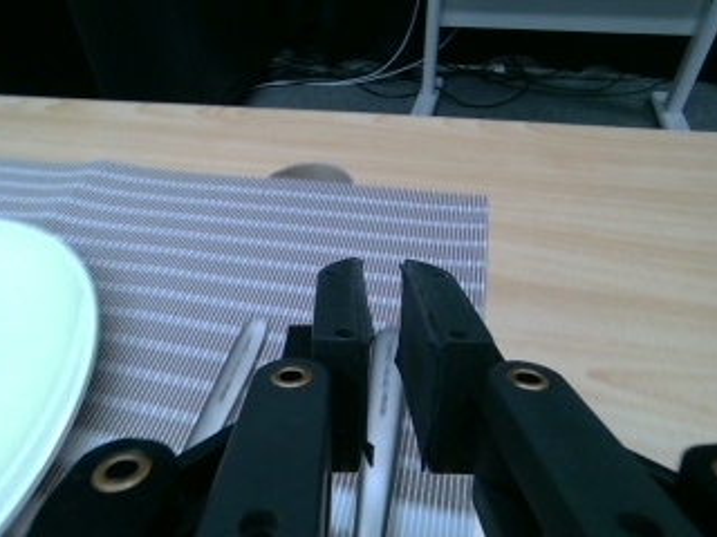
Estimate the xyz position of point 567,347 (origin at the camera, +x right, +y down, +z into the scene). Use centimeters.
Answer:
(7.5, 2.9, 17.7)

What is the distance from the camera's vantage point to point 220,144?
0.961 ft

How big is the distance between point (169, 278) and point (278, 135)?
0.420 feet

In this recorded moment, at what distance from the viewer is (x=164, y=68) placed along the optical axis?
4.373ft

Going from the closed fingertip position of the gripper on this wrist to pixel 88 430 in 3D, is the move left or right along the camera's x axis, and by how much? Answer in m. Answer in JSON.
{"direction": "left", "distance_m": 0.095}

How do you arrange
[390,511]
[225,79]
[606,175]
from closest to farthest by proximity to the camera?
[390,511], [606,175], [225,79]

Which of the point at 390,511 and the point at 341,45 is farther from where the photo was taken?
the point at 341,45

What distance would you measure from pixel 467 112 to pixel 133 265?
150.3 centimetres

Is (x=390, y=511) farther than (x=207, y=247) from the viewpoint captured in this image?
No

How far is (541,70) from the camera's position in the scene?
1753mm

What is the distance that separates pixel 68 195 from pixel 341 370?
24.9cm

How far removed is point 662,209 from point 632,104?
62.54 inches

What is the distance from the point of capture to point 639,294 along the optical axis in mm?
194

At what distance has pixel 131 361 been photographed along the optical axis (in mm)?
180

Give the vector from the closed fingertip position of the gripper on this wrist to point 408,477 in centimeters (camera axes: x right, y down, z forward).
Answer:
(1.0, 5.3, 2.6)

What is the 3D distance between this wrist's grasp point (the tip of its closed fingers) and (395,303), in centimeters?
8.4

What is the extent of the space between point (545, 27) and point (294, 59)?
0.94 metres

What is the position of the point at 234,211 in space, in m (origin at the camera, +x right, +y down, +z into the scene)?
(-0.063, -0.029, 0.244)

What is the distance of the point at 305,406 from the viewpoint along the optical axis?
0.208ft

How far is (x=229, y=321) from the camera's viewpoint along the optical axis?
19.2 centimetres

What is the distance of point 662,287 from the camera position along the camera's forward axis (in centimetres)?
19.6

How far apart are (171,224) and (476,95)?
5.236 feet

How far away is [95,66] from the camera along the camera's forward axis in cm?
120.5

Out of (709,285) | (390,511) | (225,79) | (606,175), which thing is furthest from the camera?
(225,79)

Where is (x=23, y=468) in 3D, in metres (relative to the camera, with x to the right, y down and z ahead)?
(-0.098, 0.059, 0.137)

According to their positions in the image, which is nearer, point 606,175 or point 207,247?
point 207,247

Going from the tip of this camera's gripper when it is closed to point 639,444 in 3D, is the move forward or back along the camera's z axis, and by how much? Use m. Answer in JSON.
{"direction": "forward", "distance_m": 0.039}
